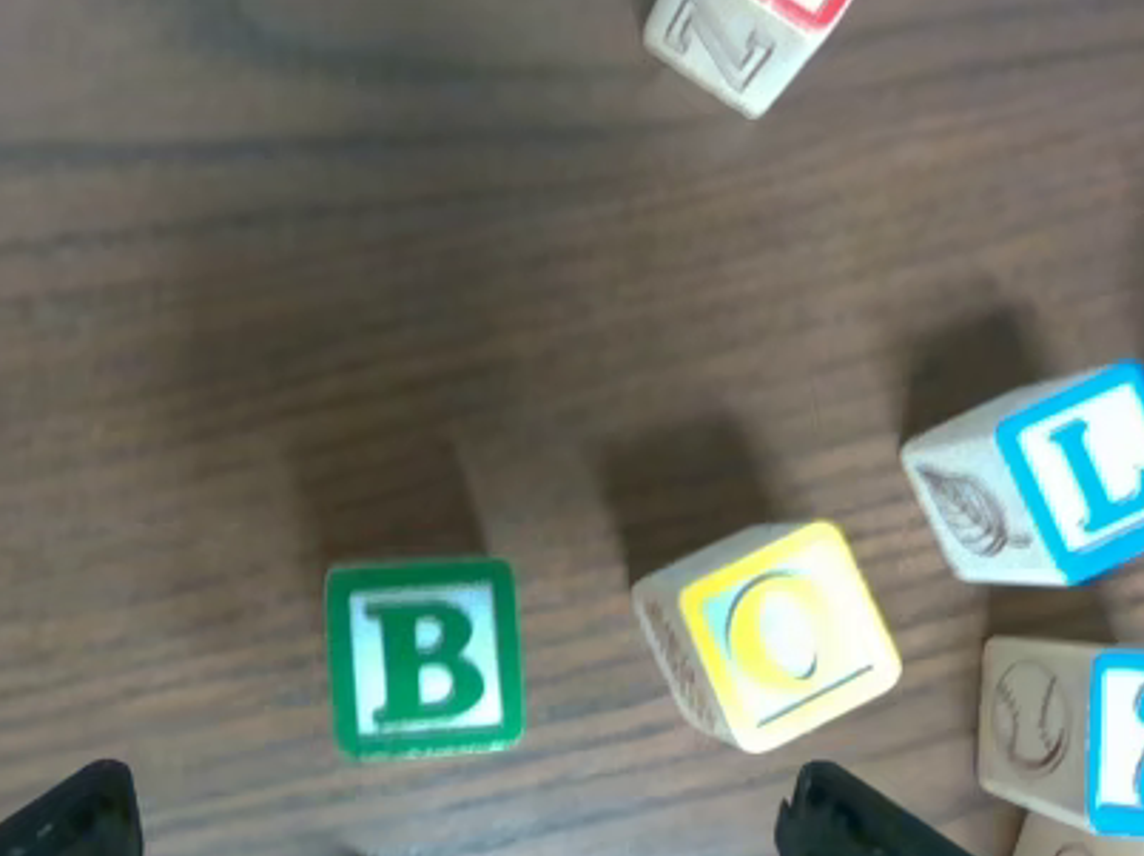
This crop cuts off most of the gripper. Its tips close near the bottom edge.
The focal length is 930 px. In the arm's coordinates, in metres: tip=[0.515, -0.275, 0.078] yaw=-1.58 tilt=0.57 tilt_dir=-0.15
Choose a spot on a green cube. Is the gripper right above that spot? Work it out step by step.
Green cube: at (425, 641)
Where the gripper would land: (419, 742)
Gap right in the image ≈ 0.001 m
Gap up in the image ≈ 0.016 m
Image right, in the arm's axes = (cos(yaw), sin(yaw)) = (cos(-1.58), sin(-1.58)) = (-0.009, -1.000)
Image up, in the arm's axes = (-sin(yaw), cos(yaw)) = (1.000, -0.009)
Move = gap right × image right + gap up × image up = 0.001 × (-0.009, -1.000) + 0.016 × (1.000, -0.009) = (0.016, -0.001) m
Goal = tip + move = (0.515, -0.275) + (0.016, -0.001) = (0.531, -0.276) m
Length of the move = √(0.016² + (-0.001)²) = 0.016 m
Lined up (within 0.02 m)? 0.016 < 0.02, so yes
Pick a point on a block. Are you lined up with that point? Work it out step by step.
Block: at (1057, 484)
Where the gripper would land: (419, 742)
Gap right in the image ≈ 0.107 m
Gap up in the image ≈ 0.042 m
Image right, in the arm's axes = (cos(yaw), sin(yaw)) = (cos(-1.58), sin(-1.58)) = (-0.009, -1.000)
Image up, in the arm's axes = (-sin(yaw), cos(yaw)) = (1.000, -0.009)
Move = gap right × image right + gap up × image up = 0.107 × (-0.009, -1.000) + 0.042 × (1.000, -0.009) = (0.041, -0.107) m
Goal = tip + move = (0.515, -0.275) + (0.041, -0.107) = (0.556, -0.382) m
Length of the move = √(0.041² + (-0.107)²) = 0.115 m
Lined up (within 0.02 m)? 0.115 ≥ 0.02, so no
